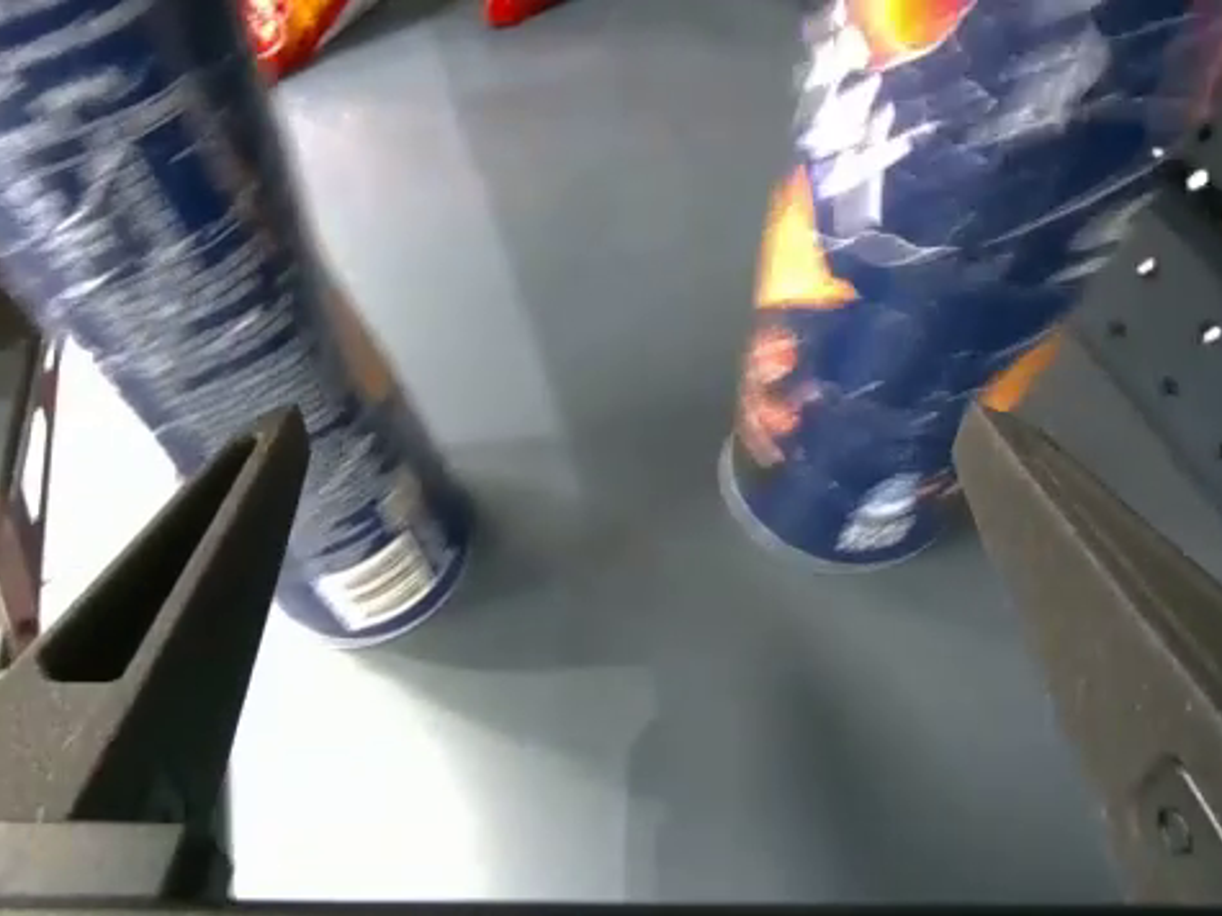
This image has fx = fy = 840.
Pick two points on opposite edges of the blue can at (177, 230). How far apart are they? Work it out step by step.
True span ≈ 4.7 cm
Endpoints: (61, 334), (278, 141)
Apparent span = √((278 − 61)² + (334 − 141)²) = 290 px
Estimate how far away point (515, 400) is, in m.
0.294
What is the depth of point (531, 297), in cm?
32.2
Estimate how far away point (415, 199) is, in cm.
36.3
